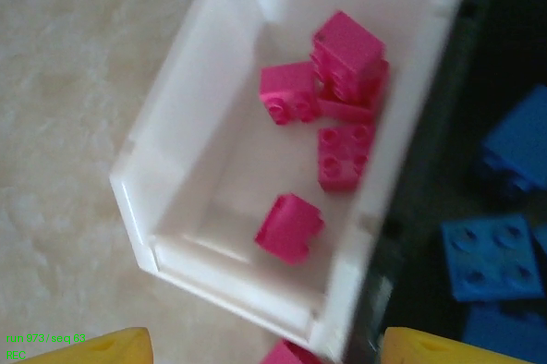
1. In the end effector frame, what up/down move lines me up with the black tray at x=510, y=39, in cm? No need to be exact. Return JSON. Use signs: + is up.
{"up_cm": 7}
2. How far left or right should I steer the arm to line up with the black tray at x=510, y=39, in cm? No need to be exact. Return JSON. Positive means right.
{"right_cm": 11}
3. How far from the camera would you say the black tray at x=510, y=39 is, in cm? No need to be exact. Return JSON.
{"result_cm": 17}
